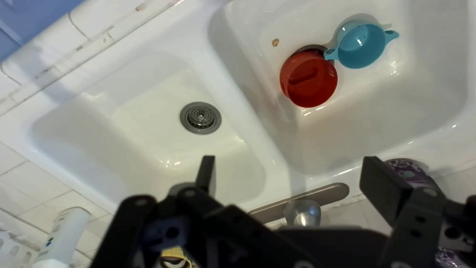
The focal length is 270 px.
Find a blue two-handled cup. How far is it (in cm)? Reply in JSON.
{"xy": [363, 46], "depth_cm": 59.8}
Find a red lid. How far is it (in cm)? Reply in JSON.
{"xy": [308, 80], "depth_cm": 66.4}
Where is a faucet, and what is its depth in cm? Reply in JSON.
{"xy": [303, 214], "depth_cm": 40.2}
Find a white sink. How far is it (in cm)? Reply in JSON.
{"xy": [241, 96], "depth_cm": 51.0}
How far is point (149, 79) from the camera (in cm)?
66.1
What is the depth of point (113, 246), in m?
0.085
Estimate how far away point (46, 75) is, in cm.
43.4
